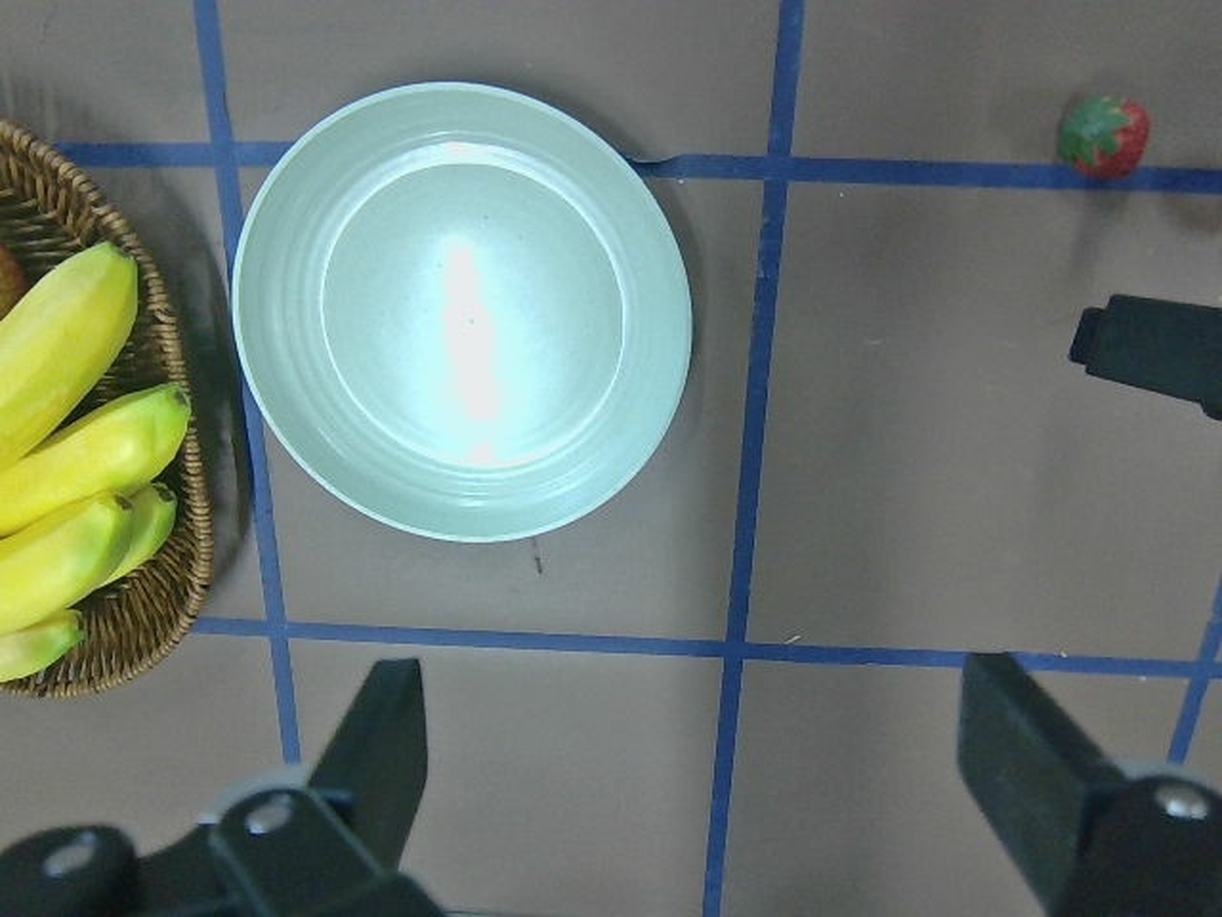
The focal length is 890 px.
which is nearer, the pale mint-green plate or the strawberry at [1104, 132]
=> strawberry
